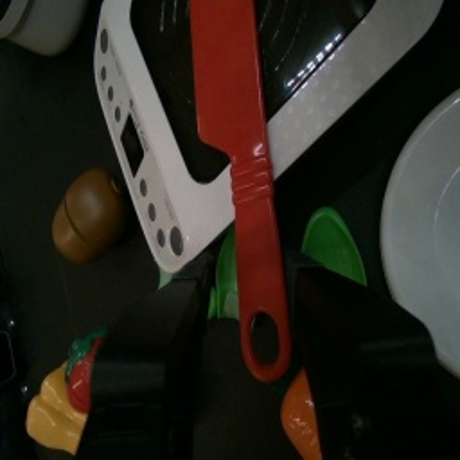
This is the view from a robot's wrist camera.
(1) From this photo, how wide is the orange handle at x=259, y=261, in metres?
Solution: roughly 0.022 m
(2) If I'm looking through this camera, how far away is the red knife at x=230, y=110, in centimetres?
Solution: About 14.1 cm.
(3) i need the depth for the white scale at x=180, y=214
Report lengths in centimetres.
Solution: Roughly 16.1 cm from the viewpoint.
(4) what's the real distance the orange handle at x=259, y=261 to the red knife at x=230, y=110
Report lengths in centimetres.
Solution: Just about 5.8 cm.
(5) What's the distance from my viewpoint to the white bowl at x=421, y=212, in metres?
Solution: Looks like 0.124 m.
